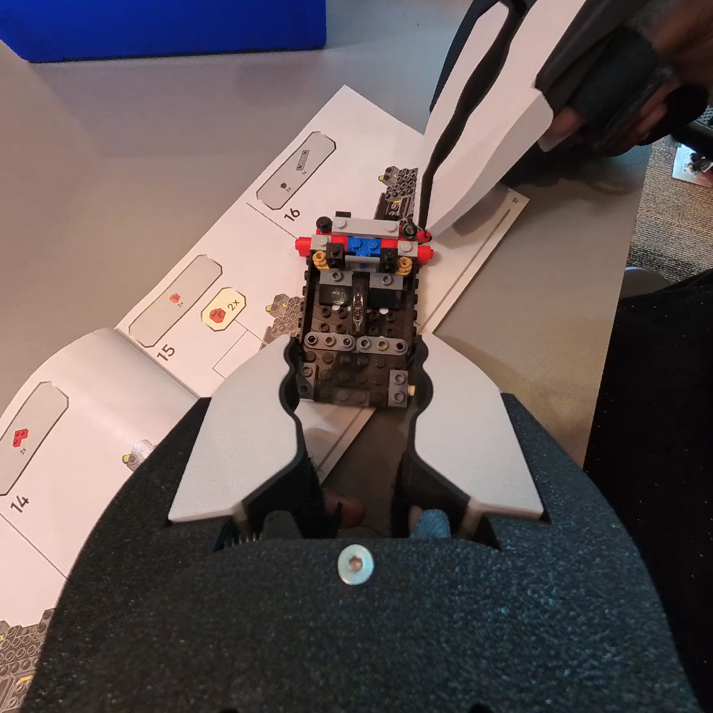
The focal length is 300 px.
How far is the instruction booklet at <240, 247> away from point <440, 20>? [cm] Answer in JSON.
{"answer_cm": 19.9}
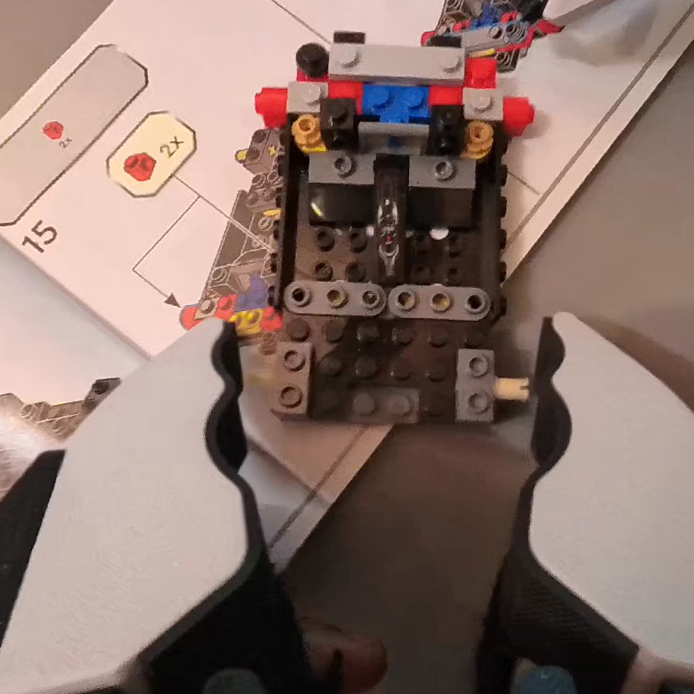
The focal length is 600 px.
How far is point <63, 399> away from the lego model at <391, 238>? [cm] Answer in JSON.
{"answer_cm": 8.3}
